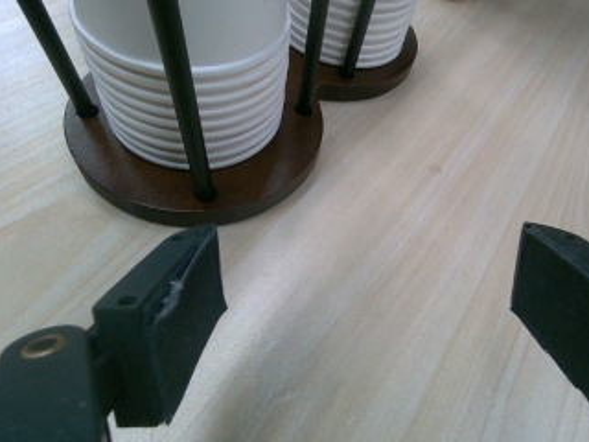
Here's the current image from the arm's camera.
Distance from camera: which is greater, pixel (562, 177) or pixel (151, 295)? pixel (562, 177)
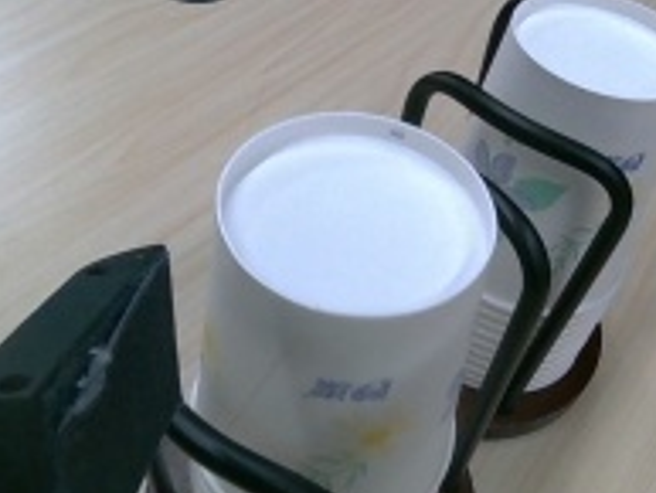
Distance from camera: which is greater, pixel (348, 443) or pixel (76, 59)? pixel (76, 59)
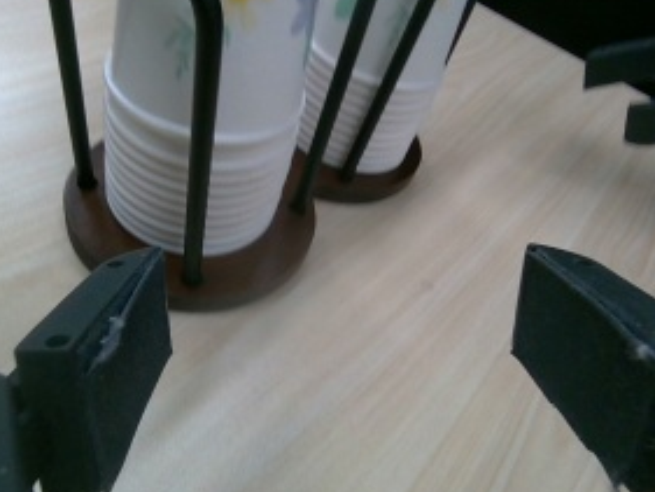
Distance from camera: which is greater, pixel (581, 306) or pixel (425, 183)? pixel (425, 183)
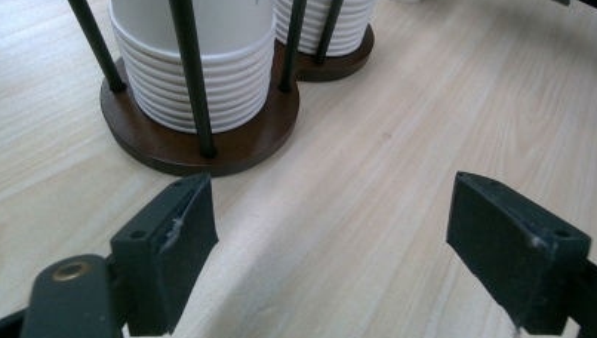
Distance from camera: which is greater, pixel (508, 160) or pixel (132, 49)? pixel (508, 160)
